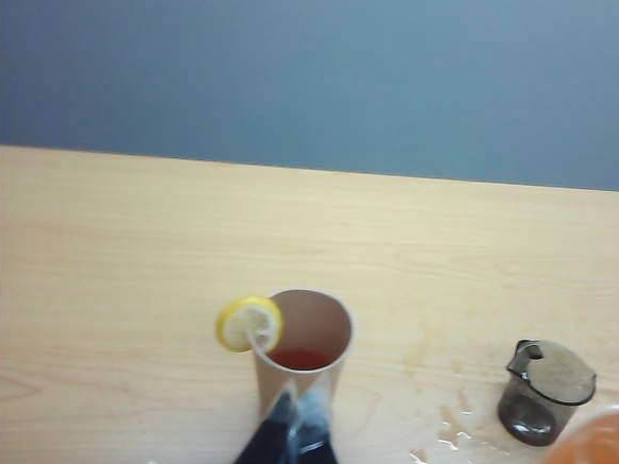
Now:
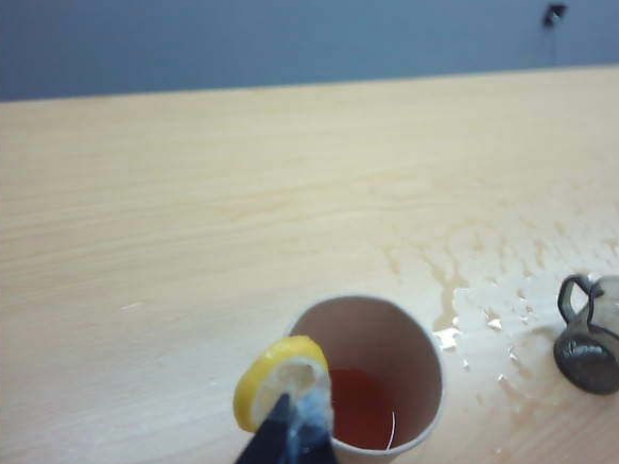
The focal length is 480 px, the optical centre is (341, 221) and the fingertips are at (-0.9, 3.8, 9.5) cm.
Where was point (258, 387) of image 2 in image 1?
[230, 315]
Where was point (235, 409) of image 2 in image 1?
[215, 327]
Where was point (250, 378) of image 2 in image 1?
[226, 309]
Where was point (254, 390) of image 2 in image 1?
[227, 316]
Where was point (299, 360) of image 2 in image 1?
[260, 310]
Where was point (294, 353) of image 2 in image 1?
[257, 304]
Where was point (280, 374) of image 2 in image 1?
[246, 314]
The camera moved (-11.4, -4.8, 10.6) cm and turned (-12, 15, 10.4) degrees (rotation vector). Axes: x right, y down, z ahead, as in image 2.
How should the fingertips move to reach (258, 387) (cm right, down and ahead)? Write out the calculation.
In image 1: (230, 315)
Lens distortion: small
Without the rotation = (230, 315) rotated by (12, -15, -10.4) degrees = (102, 249)
Disparity in x = 102 − 258 = -156 px
Pixels from centre = 102 − 341 = -239 px
Depth = (focal length × move right − pixels from centre × move ahead) / disparity = (480 × (-11.4) − (-239) × 10.6) / (-156) = (-5472 − (-2533.4)) / (-156) = -2938.6 / (-156) = 18.8 cm
Right of the camera = (x − centre x) × depth / focal length = (258 − 341) × 18.8 / 480 = -3.3 cm
Down from the camera = (y − centre y) × depth / focal length = (387 − 221) × 18.8 / 480 = 6.5 cm
From the fingertips = (right, down, depth) − fingertips = (-3.3, 6.5, 18.8) − (-0.9, 3.8, 9.5) = (-2.4, 2.7, 9.3) cm
Between the fingers? no
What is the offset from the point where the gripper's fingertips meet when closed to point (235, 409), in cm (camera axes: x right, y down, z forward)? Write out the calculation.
In image 1: (215, 327)
Lens distortion: small
Without the rotation = (215, 327) rotated by (12, -15, -10.4) degrees = (89, 265)
Disparity in x = 89 − 235 = -146 px
Pixels from centre = 89 − 341 = -252 px
Depth = (focal length × move right − pixels from centre × move ahead) / disparity = (480 × (-11.4) − (-252) × 10.6) / (-146) = (-5472 − (-2671.2)) / (-146) = -2800.8 / (-146) = 19.2 cm
Right of the camera = (x − centre x) × depth / focal length = (235 − 341) × 19.2 / 480 = -4.2 cm
Down from the camera = (y − centre y) × depth / focal length = (409 − 221) × 19.2 / 480 = 7.5 cm
From the fingertips = (right, down, depth) − fingertips = (-4.2, 7.5, 19.2) − (-0.9, 3.8, 9.5) = (-3.3, 3.7, 9.7) cm
Between the fingers? no
